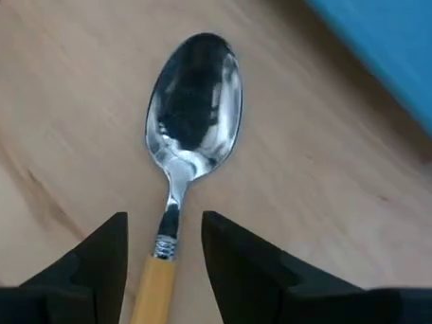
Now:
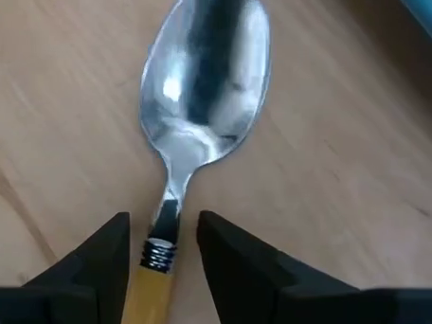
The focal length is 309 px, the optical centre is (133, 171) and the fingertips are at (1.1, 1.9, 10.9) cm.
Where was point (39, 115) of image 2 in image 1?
[78, 155]
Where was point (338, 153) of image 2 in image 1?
[313, 159]
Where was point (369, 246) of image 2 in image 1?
[344, 229]
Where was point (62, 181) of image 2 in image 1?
[100, 202]
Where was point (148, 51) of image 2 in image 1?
[151, 96]
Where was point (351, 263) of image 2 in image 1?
[331, 243]
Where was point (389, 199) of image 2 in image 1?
[357, 191]
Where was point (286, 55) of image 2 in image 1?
[265, 86]
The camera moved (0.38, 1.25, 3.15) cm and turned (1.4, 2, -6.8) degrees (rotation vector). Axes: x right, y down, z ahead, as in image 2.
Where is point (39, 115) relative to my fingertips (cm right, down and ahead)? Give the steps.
In image 1: (78, 155)
Lens distortion: small
Without the rotation = (78, 155) rotated by (-1.4, -2, 6.8) degrees = (69, 155)
Shift in y = 155 - 115 = 40 px
Pixels from centre = 155 - 171 = -16 px
Depth = (focal length * move down - pixels from centre * move ahead) / shift = (309 * 1.25 - (-16) * 3.15) / 40 = (386.25 - (-50.4)) / 40 = 436.65 / 40 = 10.9 cm
Right of the camera = (x - centre x) * depth / focal length = (39 - 133) * 10.9 / 309 = -3.3 cm
Down from the camera = (y - centre y) * depth / focal length = (115 - 171) * 10.9 / 309 = -2.0 cm
From the fingertips = (right, down, depth) - fingertips = (-3.3, -2.0, 10.9) - (1.1, 1.9, 10.9) = (-4.4, -3.9, 0.0) cm
Between the fingers? no
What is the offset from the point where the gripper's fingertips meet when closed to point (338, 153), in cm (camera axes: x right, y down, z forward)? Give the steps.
In image 1: (313, 159)
Lens distortion: small
Without the rotation = (313, 159) rotated by (-1.4, -2, 6.8) degrees = (299, 187)
Shift in x = 299 - 338 = -39 px
Pixels from centre = 299 - 133 = 166 px
Depth = (focal length * move right - pixels from centre * move ahead) / shift = (309 * 0.38 - 166 * 3.15) / (-39) = (117.42 - 522.9) / (-39) = -405.48 / (-39) = 10.4 cm
Right of the camera = (x - centre x) * depth / focal length = (338 - 133) * 10.4 / 309 = 6.9 cm
Down from the camera = (y - centre y) * depth / focal length = (153 - 171) * 10.4 / 309 = -0.6 cm
From the fingertips = (right, down, depth) - fingertips = (6.9, -0.6, 10.4) - (1.1, 1.9, 10.9) = (5.8, -2.5, -0.5) cm
Between the fingers? no
